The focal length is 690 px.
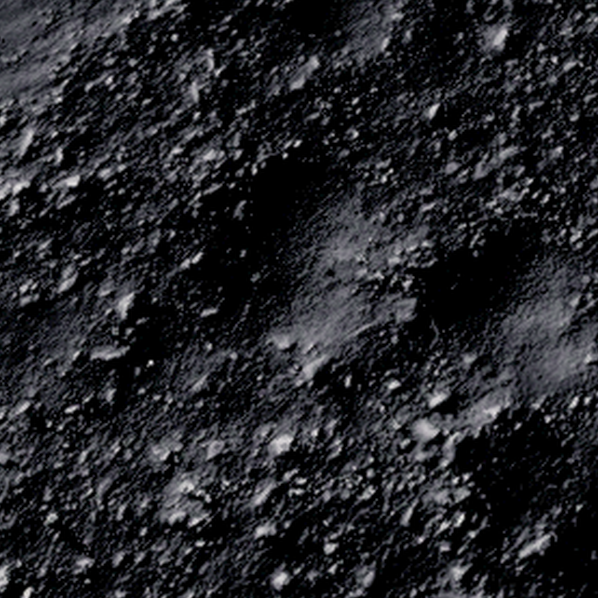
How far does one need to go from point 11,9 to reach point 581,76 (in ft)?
11.2

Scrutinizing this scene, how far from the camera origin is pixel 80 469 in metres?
2.85

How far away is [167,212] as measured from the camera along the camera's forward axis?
3.55 m

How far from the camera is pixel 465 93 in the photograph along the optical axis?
3.66 m

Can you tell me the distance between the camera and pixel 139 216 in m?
3.57

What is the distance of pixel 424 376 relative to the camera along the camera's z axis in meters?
2.82

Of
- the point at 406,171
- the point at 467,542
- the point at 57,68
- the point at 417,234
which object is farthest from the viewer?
the point at 57,68

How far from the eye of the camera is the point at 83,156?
3.88 m

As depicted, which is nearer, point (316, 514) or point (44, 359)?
point (316, 514)

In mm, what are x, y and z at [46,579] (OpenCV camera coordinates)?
(-999, 1114, 2602)

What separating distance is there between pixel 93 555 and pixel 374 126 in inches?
95.6

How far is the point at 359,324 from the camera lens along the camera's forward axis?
301 centimetres

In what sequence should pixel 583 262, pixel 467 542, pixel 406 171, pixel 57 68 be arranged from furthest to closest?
1. pixel 57 68
2. pixel 406 171
3. pixel 583 262
4. pixel 467 542

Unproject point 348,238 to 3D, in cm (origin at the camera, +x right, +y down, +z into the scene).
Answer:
(23, -25, 328)

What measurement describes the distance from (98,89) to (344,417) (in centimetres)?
249

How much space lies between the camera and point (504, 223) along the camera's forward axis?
318cm

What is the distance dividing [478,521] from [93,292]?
2051 mm

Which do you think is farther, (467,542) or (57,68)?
(57,68)

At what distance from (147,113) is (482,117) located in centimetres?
176

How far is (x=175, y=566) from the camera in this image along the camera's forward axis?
8.35 ft

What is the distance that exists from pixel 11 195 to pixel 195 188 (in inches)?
39.8

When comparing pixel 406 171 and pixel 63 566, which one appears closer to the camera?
pixel 63 566

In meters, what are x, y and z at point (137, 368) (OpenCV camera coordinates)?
(-0.72, 0.33, 3.08)
